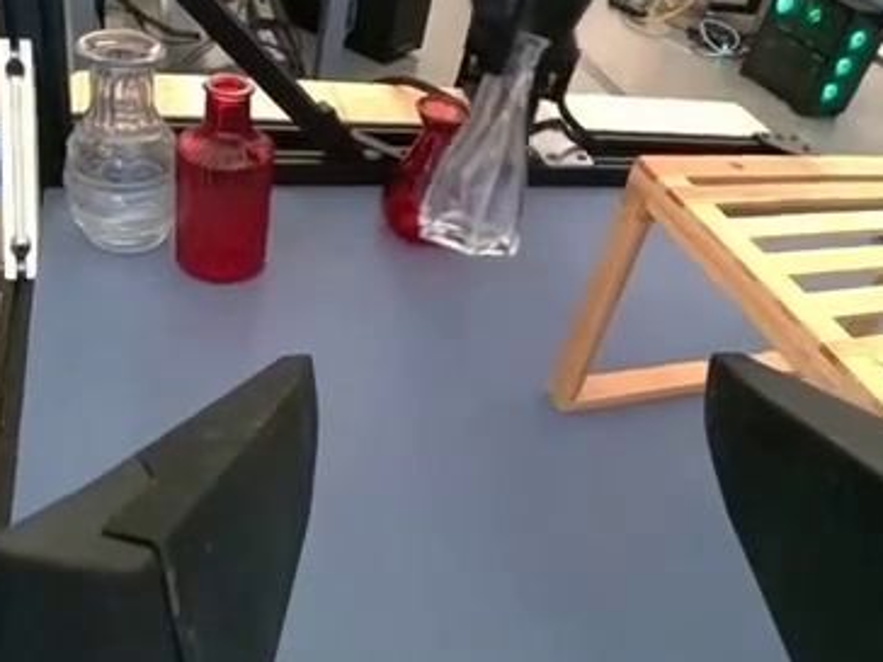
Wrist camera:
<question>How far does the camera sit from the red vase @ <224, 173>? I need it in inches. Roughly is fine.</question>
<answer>18 in.</answer>
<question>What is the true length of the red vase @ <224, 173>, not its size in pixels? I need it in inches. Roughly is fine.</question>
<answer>5 in.</answer>
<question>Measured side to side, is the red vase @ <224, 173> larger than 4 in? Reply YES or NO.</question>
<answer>NO.</answer>
